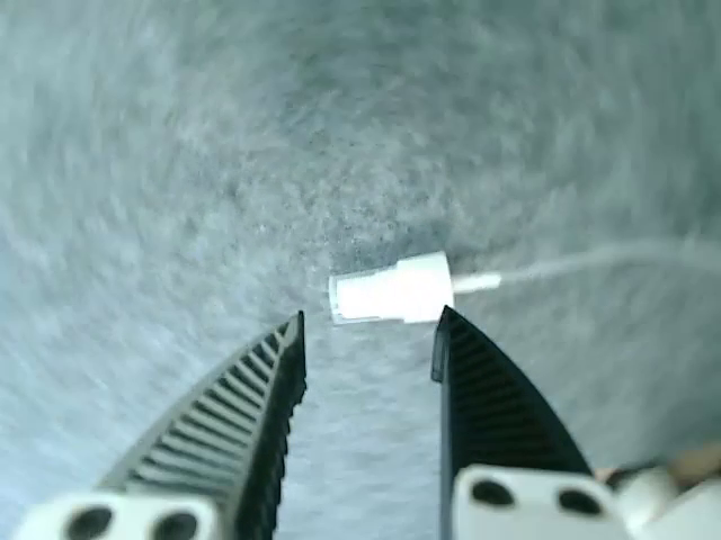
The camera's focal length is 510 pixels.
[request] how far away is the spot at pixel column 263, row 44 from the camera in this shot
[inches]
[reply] 6.3 inches from the camera.
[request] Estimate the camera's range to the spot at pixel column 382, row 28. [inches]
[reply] Roughly 6.3 inches.
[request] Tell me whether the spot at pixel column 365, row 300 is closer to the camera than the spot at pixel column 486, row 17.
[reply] No.
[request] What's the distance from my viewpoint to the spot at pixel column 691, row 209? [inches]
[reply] The spot at pixel column 691, row 209 sits about 7.5 inches away.
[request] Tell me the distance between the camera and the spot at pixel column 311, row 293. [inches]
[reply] It's about 7.8 inches away.
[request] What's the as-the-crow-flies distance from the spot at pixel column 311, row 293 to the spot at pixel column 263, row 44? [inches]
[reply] The distance is about 3.5 inches.
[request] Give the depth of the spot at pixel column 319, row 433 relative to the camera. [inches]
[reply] About 9.1 inches from the camera.
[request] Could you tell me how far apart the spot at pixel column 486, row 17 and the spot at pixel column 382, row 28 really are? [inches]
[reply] Estimated: 1.3 inches.
